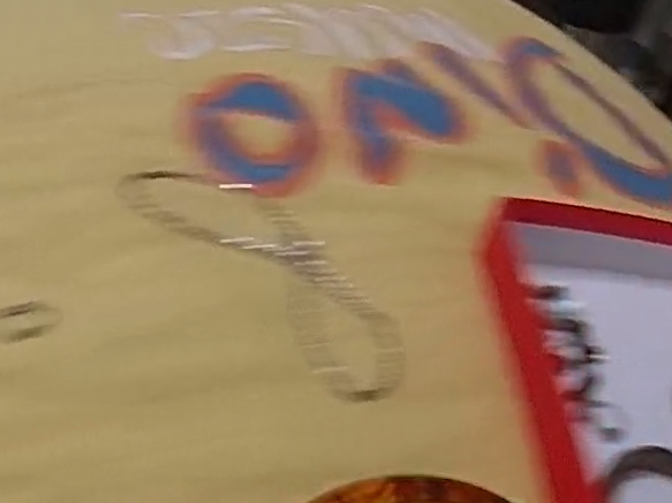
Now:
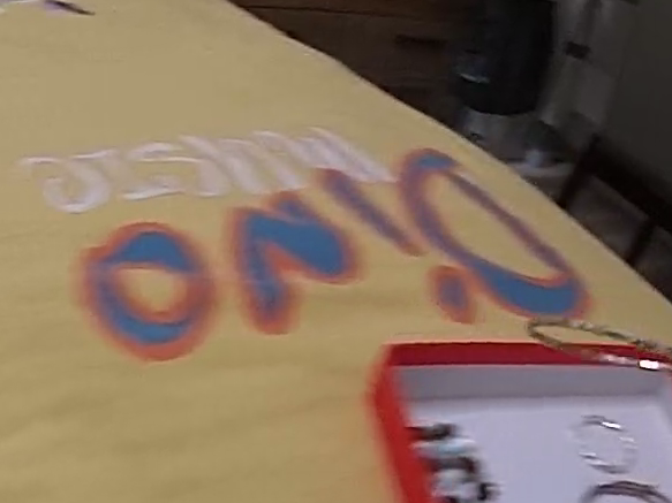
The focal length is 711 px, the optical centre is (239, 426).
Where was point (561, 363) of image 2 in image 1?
[667, 243]
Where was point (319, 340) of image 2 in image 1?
[428, 194]
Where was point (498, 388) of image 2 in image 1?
[605, 260]
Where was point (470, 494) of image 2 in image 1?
[577, 356]
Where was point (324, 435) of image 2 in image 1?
[432, 283]
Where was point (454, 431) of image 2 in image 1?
[562, 293]
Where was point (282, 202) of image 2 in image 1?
[390, 67]
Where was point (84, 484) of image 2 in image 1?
[186, 308]
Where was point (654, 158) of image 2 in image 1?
out of view
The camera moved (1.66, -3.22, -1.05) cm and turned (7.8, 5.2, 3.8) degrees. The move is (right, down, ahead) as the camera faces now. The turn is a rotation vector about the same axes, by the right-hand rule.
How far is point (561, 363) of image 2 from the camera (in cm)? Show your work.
Same point in image 1: (667, 243)
Lens distortion: too large to triangulate
Depth ≈ 37.2 cm
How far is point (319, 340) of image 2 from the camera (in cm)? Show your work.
Same point in image 1: (428, 194)
Lens distortion: too large to triangulate
Depth ≈ 39.2 cm
